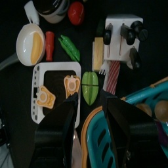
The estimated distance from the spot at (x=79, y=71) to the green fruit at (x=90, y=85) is 4 cm.
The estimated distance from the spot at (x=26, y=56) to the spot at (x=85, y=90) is 24 cm.
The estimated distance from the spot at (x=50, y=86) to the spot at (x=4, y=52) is 25 cm.
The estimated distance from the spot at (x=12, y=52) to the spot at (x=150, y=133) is 48 cm.
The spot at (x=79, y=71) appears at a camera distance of 30 cm.
